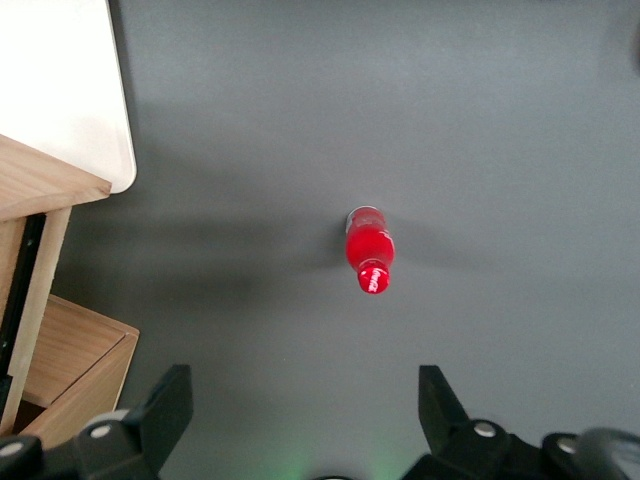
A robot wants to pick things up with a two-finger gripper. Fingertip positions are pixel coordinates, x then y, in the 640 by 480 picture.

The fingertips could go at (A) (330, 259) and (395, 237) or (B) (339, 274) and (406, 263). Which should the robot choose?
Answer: B

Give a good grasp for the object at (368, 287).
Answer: [[346, 272], [398, 263]]

